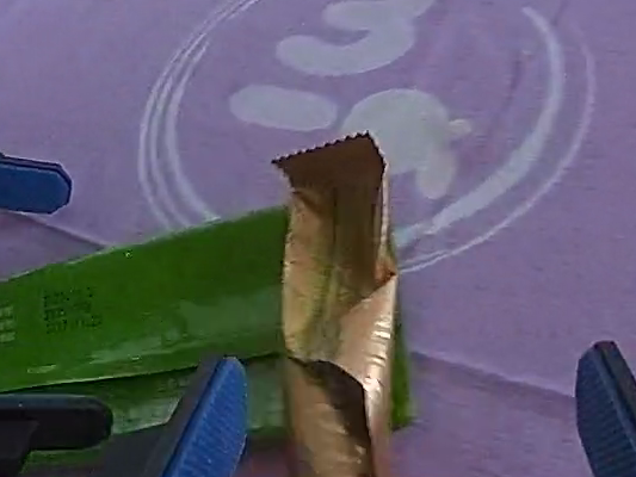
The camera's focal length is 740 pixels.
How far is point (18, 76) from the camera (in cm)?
28.6
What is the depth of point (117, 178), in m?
0.23
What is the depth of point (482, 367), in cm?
16.0
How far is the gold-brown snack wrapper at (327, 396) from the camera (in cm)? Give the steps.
True size ≈ 2.2 cm
Opposite edges: (285, 398), (391, 395)
Size in the image = √((391 - 285)² + (398 - 395)²) = 106 px
Distance from the camera = focal length · true size / size in the image = 740 · 2.2 / 106 = 15.4 cm
